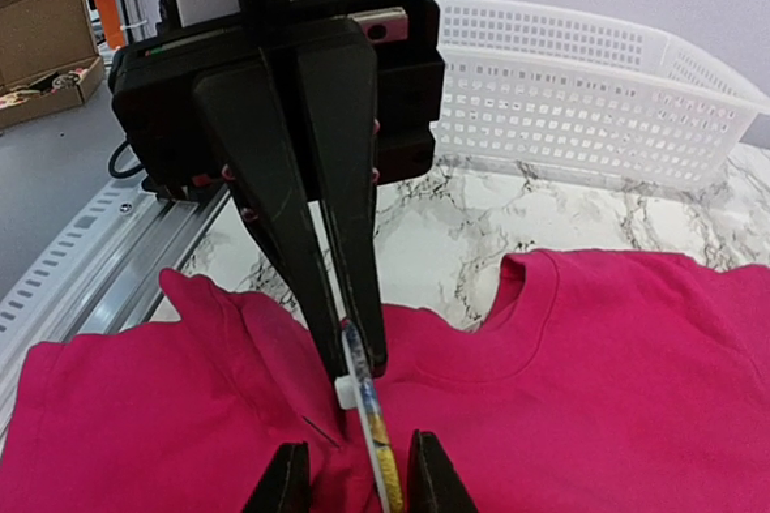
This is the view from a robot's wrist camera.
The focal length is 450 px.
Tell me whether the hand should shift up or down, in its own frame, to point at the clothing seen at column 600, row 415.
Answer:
You'd move down.
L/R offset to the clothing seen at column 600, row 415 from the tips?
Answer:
Around 5.0 in to the right.
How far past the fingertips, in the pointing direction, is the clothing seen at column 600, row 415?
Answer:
2.5 in in the pointing direction.
